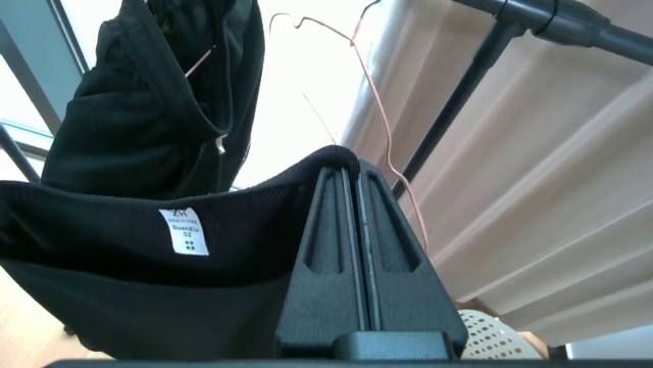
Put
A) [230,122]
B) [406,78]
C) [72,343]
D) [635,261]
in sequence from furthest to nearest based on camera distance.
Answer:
[72,343]
[635,261]
[406,78]
[230,122]

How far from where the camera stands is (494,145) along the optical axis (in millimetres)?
669

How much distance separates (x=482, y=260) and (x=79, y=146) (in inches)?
37.63

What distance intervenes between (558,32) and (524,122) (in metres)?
0.364

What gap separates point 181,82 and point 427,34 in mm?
403

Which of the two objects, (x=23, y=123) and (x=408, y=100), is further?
(x=23, y=123)

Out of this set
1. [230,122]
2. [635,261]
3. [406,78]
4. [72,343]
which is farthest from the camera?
[72,343]

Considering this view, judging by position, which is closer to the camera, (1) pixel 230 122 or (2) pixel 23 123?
(1) pixel 230 122

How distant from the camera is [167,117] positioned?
37.2cm

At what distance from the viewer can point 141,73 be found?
0.341 meters

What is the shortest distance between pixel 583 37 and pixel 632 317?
46.36 inches

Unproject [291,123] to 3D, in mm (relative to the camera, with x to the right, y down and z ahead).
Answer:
(-108, -192, 1026)

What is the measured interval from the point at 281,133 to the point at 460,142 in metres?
0.571

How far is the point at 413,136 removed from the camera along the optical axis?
0.687 meters

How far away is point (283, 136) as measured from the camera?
1.078 metres

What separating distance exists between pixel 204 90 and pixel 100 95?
13.0 centimetres

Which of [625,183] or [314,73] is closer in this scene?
[625,183]

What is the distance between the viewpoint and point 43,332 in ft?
3.327

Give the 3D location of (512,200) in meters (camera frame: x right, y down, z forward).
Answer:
(0.403, 0.034, 0.709)

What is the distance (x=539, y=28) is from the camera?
289 millimetres

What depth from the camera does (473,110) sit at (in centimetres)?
64.3

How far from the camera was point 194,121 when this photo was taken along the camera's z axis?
0.385 metres

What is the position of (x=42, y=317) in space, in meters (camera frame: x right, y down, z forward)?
(-0.905, 0.421, 1.033)
